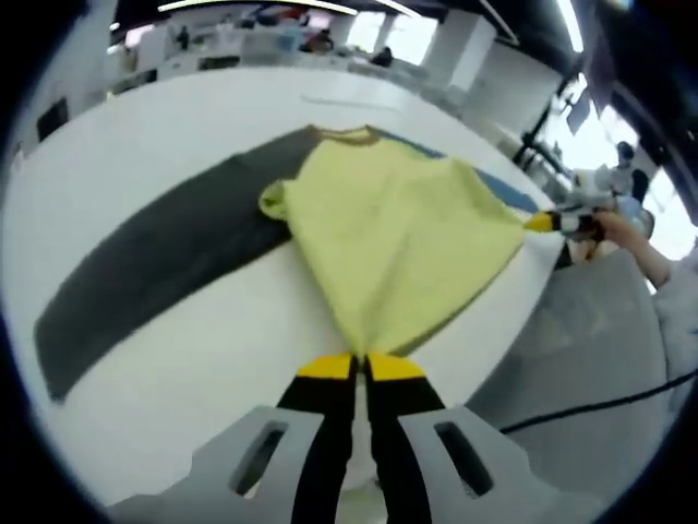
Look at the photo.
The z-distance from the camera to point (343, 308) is 145 millimeters.
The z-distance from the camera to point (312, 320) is 149 millimeters.
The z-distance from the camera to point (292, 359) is 129 millimeters.
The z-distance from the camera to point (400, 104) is 664 millimeters.
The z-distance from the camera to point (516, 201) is 421 millimeters.
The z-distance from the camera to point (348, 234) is 193 millimeters.
